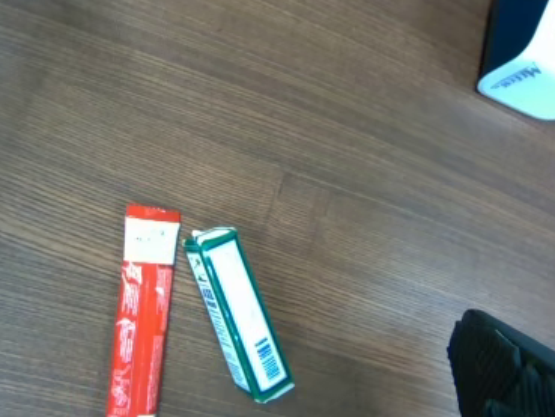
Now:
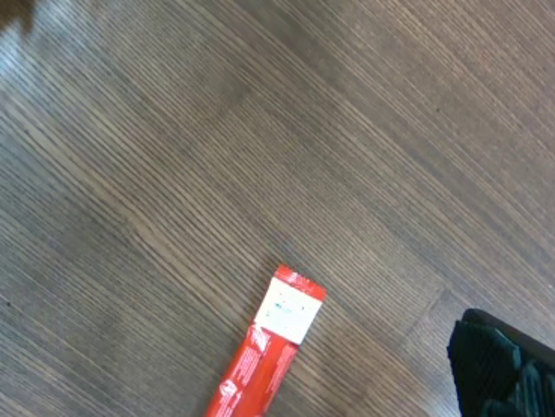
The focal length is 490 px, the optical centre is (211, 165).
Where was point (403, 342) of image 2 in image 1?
[266, 229]
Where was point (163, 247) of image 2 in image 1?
[20, 230]
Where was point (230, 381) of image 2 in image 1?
[123, 317]
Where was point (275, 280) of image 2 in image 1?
[129, 219]
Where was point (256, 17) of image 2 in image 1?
[28, 9]
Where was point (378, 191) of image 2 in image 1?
[193, 115]
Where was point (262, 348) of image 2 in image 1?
[139, 279]
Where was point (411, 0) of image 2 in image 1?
out of view
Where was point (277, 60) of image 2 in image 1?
[61, 39]
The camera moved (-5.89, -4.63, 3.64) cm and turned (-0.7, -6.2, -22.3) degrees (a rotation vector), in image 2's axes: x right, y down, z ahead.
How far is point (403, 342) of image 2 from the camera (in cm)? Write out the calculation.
In image 1: (266, 229)
Lens distortion: small
Without the rotation = (266, 229) rotated by (0.7, 6.2, 22.3) degrees = (291, 251)
Disparity in x = 291 - 403 = -112 px
Pixels from centre = 291 - 211 = 80 px
Depth = (focal length * move right - pixels from centre * move ahead) / disparity = (490 * (-5.89) - 80 * 3.64) / (-112) = (-2886.1 - 291.2) / (-112) = -3177.3 / (-112) = 28.4 cm
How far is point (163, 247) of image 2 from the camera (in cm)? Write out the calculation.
In image 1: (20, 230)
Lens distortion: small
Without the rotation = (20, 230) rotated by (0.7, 6.2, 22.3) degrees = (69, 157)
Disparity in x = 69 - 163 = -94 px
Pixels from centre = 69 - 211 = -142 px
Depth = (focal length * move right - pixels from centre * move ahead) / disparity = (490 * (-5.89) - (-142) * 3.64) / (-94) = (-2886.1 - (-516.88)) / (-94) = -2369.22 / (-94) = 25.2 cm
